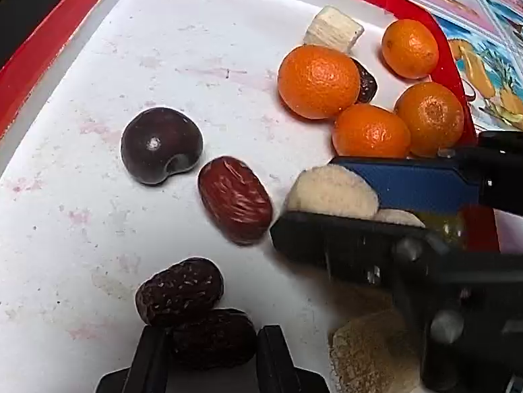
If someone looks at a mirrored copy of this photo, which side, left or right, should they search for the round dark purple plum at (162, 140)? right
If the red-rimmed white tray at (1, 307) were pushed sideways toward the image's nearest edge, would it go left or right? left
